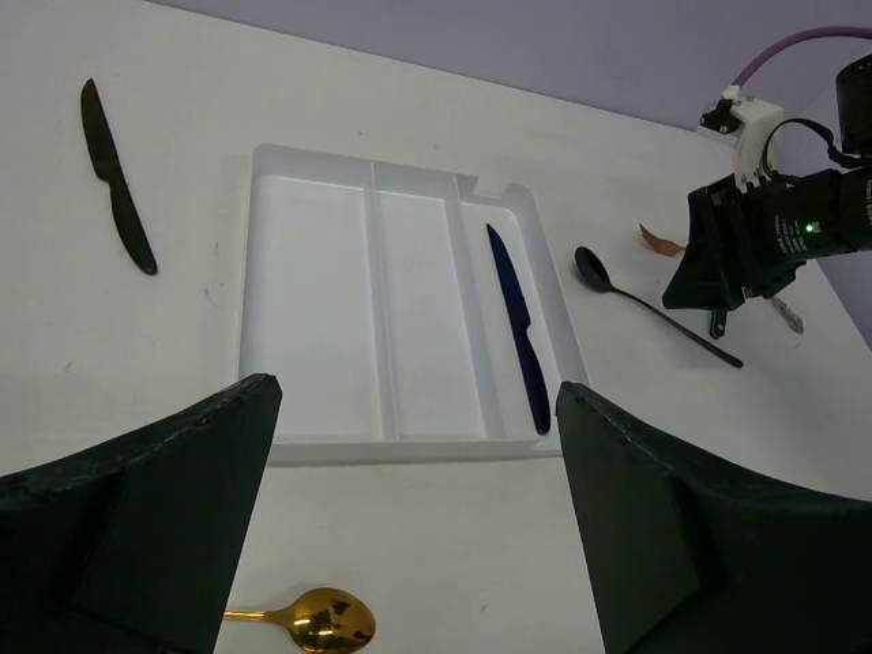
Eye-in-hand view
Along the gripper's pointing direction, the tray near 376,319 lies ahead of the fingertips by 19.6 centimetres.
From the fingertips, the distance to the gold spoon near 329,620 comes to 22.3 centimetres.
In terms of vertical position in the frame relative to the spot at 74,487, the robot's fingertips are further up.
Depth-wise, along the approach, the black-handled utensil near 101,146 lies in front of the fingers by 30.2 centimetres.
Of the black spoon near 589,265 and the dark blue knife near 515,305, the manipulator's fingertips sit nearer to the dark blue knife.
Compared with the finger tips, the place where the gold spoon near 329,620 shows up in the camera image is lower.
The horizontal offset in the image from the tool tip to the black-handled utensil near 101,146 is 26.6 centimetres left.
